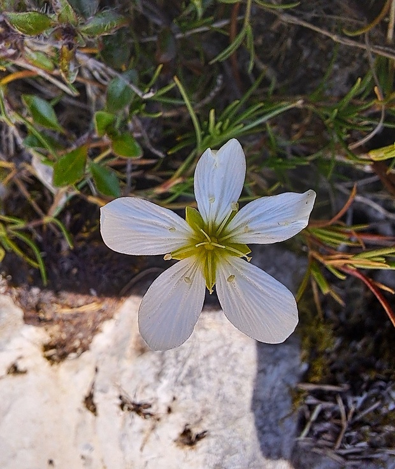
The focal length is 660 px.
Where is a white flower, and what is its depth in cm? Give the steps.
Location: (209, 253)
Edge pixels: (108, 246), (307, 223)
Span in the image = sqrt((307 - 108)^2 + (246 - 223)^2) = 200 px
True span: about 2.1 cm
Depth = focal length * true span / span in the image = 660 * 2.1 / 200 = 6.9 cm
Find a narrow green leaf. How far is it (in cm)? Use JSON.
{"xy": [29, 22], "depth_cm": 6.8}
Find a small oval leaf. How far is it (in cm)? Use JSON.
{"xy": [103, 23], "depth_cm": 7.1}
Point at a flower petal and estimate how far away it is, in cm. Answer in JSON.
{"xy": [142, 227], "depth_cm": 6.8}
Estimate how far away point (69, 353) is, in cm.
10.2
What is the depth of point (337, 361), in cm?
9.6
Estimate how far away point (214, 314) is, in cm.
9.3
